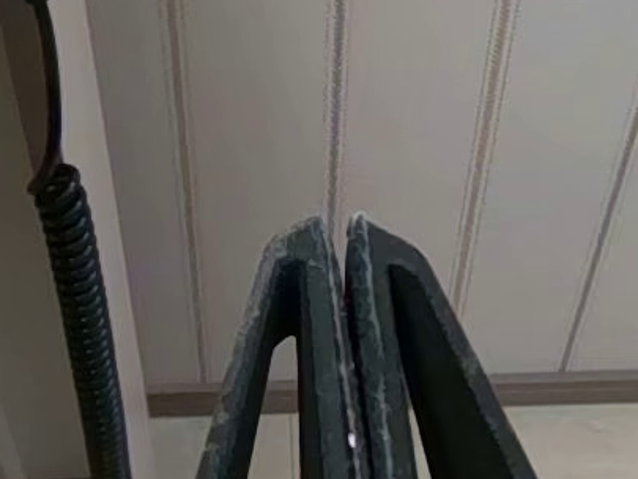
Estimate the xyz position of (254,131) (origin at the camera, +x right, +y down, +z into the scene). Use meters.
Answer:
(-0.058, -0.092, 0.876)

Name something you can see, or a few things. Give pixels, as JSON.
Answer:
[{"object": "coiled black cable", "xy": [81, 347]}]

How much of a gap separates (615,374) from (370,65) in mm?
532

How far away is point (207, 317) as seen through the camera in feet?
3.451

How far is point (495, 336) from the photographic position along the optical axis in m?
1.107

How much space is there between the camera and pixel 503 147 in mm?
909

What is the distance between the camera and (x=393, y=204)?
95.0 cm

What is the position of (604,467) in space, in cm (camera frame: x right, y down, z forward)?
(31.0, 25.1, 111.9)

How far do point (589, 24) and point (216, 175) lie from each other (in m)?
0.338

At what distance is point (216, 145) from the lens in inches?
34.85

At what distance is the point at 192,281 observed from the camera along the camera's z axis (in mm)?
1012

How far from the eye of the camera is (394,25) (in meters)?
0.810

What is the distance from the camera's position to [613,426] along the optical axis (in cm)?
115.3

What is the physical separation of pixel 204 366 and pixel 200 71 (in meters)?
0.382
